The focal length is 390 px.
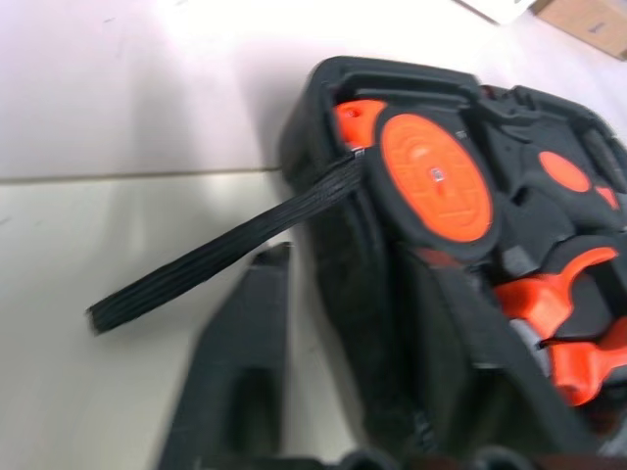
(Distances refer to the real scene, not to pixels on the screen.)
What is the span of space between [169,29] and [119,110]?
0.043 meters

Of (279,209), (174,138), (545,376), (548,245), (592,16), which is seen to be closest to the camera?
(545,376)

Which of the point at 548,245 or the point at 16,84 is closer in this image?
the point at 16,84

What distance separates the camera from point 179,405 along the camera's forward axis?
0.056 metres

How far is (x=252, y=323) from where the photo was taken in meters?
0.066

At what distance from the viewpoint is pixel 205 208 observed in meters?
0.116

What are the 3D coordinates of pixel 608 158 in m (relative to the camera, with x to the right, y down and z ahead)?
(0.163, -0.043, 0.210)

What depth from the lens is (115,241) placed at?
99 mm

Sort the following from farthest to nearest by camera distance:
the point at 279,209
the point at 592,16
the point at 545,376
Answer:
the point at 592,16 > the point at 279,209 > the point at 545,376

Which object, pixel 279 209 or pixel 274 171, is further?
pixel 274 171

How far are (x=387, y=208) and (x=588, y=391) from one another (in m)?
0.090

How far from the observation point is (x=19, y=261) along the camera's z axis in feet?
0.286

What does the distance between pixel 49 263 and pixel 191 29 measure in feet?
0.326

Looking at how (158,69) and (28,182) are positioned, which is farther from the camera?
(158,69)

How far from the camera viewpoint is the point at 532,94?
17.0 cm

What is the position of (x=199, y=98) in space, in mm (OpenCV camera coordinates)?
(-38, -47, 130)

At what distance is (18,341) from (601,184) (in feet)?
0.799

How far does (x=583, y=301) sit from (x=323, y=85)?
114mm

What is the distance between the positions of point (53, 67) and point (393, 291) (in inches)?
4.47

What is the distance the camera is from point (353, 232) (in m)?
0.101

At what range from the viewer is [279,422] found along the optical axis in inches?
2.56

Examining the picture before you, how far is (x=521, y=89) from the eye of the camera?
0.532 ft

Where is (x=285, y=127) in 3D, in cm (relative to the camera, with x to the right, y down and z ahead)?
(-0.8, -3.3, 11.6)
